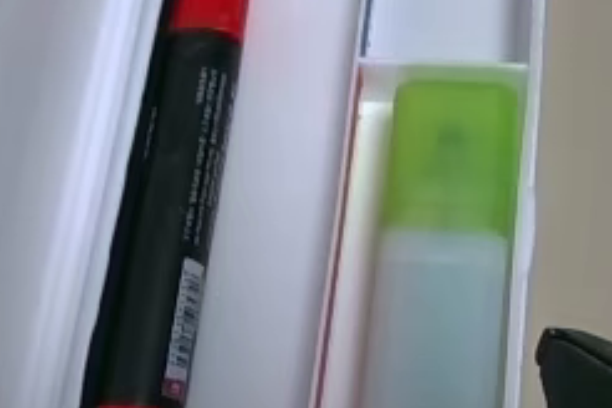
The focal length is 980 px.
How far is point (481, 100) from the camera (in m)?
0.206
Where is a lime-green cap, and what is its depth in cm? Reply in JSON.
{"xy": [456, 130], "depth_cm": 20.6}
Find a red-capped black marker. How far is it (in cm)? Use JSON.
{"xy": [140, 404], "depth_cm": 19.6}
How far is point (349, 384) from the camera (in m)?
0.202
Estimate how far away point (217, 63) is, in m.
0.221
